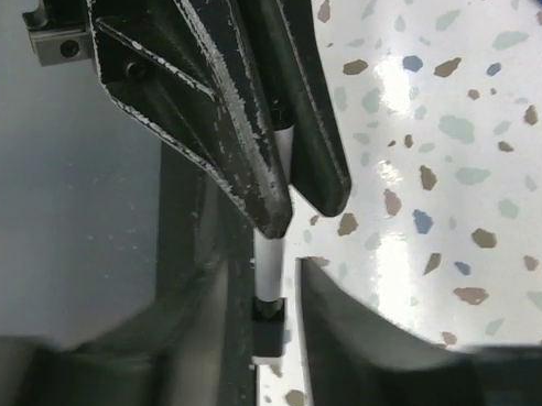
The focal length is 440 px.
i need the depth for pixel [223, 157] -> That's 11.3 cm.
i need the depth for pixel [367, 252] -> That's 33.4 cm.
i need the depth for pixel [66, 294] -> That's 48.8 cm.
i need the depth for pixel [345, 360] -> That's 6.5 cm.
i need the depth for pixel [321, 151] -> That's 10.8 cm.
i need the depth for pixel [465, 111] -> That's 31.1 cm.
